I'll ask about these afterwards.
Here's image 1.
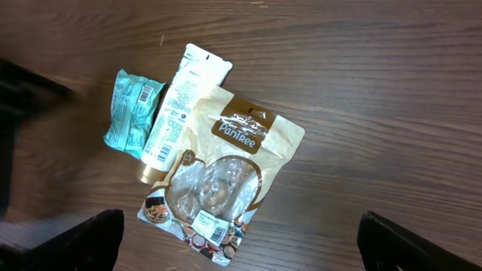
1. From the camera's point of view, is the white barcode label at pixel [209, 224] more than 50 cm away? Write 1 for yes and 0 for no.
0
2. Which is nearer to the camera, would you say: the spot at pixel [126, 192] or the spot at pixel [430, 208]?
spot at pixel [430, 208]
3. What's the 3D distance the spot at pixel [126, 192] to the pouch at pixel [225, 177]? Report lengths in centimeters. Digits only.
19.3
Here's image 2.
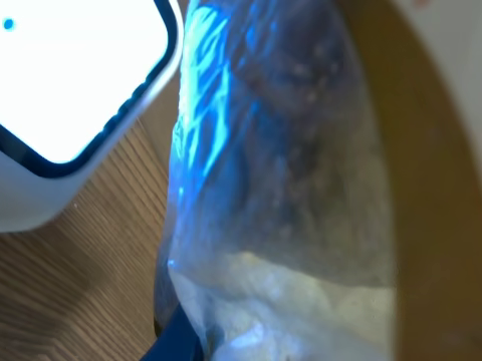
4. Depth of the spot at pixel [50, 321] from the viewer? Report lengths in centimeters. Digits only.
18.8
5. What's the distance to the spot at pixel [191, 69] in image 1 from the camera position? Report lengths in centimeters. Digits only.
36.0
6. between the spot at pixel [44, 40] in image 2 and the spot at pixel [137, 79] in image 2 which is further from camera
spot at pixel [137, 79] in image 2
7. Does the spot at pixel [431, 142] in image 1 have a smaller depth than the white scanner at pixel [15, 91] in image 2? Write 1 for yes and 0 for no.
0
